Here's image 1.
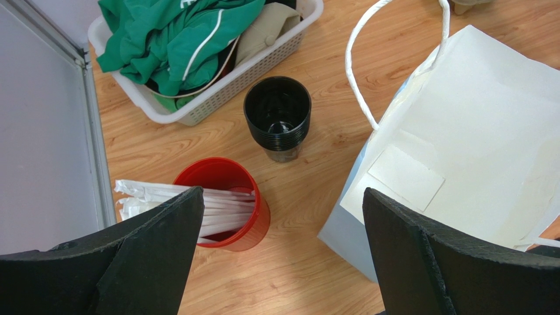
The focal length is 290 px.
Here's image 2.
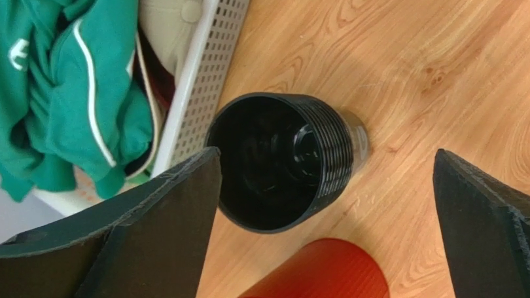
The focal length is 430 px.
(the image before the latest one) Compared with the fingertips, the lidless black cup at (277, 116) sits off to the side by 0.012 metres to the left.
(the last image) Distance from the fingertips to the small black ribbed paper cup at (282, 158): 0.199 metres.
